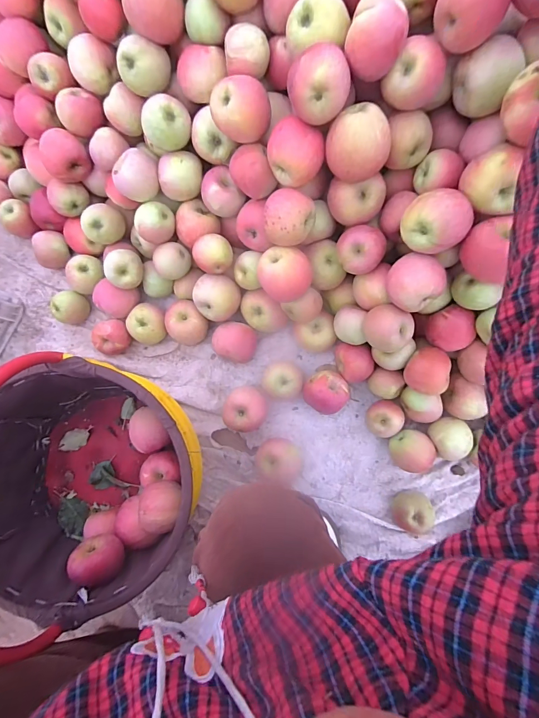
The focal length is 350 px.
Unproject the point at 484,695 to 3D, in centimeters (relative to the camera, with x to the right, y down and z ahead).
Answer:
(8.5, 13.3, 14.0)

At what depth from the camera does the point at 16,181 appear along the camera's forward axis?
0.726 metres

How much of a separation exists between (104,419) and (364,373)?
520 millimetres

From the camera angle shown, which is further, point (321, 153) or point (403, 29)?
point (321, 153)

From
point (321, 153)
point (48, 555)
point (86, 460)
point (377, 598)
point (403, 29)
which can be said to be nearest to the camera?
point (377, 598)

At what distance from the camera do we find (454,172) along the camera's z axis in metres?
0.480

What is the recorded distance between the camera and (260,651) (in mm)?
234

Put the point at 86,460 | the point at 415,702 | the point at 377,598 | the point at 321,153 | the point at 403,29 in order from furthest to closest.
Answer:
the point at 86,460, the point at 321,153, the point at 403,29, the point at 377,598, the point at 415,702

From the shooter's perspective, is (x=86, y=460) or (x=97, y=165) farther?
(x=86, y=460)

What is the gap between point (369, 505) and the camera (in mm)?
673

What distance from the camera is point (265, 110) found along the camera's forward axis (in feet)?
1.608

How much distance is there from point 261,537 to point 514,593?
0.788 ft

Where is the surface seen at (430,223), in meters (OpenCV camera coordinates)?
(0.205, -0.172, 0.447)

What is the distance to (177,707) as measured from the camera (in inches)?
7.65

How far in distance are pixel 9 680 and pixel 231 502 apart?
362 mm

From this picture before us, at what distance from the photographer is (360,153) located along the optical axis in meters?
0.450

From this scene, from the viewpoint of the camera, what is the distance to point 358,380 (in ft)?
2.136

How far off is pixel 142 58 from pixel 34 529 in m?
0.806

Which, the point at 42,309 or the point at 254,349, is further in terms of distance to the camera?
the point at 42,309

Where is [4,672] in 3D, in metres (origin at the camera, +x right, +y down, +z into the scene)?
(-0.312, 0.368, 0.414)

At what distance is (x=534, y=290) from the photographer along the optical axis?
0.257 meters

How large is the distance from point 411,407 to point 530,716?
531mm

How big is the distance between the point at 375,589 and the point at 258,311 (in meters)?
0.502
